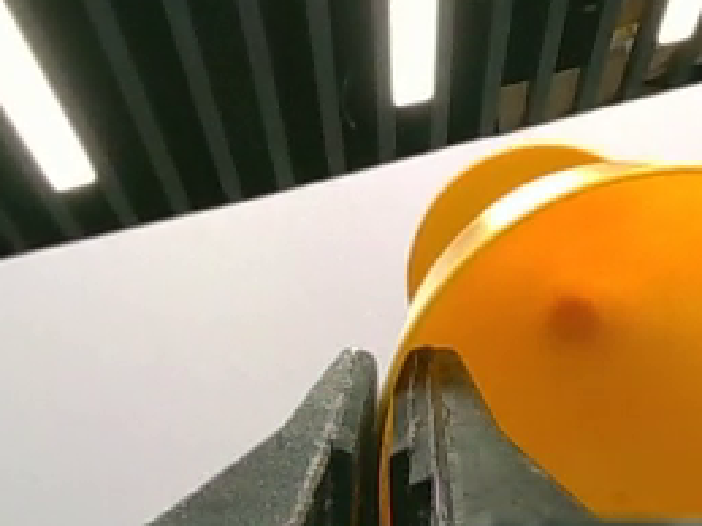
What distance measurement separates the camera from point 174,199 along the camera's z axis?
117.94 inches

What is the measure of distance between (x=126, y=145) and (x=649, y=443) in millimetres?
2652

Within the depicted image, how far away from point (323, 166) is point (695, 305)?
9.485ft

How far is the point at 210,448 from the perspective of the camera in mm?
704

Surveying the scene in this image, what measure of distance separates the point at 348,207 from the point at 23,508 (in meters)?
0.293

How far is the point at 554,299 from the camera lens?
0.197 m

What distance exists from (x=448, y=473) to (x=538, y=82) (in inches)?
111.13

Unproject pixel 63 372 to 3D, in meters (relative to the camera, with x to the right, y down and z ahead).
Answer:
(-0.190, 0.073, 0.734)

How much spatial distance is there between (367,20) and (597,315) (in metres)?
2.414

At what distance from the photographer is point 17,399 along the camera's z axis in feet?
2.390

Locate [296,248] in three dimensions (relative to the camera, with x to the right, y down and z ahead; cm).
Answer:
(-3.7, -1.1, 76.0)

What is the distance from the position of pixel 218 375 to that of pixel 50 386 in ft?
0.367

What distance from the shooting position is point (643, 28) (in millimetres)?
2768

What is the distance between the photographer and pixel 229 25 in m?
2.441

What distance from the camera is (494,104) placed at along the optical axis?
9.466ft

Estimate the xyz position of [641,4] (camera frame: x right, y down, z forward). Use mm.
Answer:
(760, -678, 2722)

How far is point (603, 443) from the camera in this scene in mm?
193

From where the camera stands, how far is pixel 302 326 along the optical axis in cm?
73.5

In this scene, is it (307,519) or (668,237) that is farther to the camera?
(668,237)
